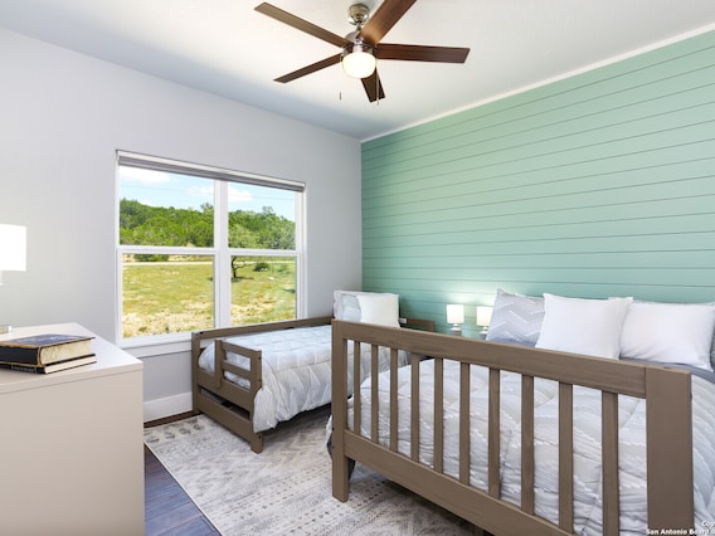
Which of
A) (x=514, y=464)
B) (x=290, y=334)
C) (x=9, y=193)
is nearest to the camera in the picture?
(x=514, y=464)

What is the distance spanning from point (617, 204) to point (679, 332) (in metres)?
1.00

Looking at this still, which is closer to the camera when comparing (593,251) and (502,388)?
(502,388)

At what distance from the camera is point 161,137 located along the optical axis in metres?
2.97

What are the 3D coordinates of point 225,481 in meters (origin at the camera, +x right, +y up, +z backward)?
(-0.72, -1.17, -2.13)

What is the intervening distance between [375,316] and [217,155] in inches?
77.2

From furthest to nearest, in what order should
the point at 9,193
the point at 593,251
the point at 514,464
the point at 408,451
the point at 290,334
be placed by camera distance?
the point at 290,334, the point at 593,251, the point at 9,193, the point at 408,451, the point at 514,464

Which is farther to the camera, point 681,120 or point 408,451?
point 681,120

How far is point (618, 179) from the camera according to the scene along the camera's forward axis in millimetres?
2732

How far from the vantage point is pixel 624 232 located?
107 inches

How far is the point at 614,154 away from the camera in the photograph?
9.01ft

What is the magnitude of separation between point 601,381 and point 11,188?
3187mm

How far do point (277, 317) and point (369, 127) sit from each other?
7.09 ft

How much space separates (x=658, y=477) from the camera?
1010mm

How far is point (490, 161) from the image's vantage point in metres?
3.40

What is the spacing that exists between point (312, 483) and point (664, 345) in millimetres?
2051

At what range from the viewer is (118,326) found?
283 cm

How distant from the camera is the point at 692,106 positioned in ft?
8.03

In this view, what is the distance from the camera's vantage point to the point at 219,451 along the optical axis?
247 cm

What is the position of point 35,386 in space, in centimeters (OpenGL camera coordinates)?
(-92, -34, -110)

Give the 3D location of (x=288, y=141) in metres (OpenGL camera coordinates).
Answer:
(-0.67, 1.23, -3.77)

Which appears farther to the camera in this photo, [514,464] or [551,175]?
[551,175]

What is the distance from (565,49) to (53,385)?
3251mm
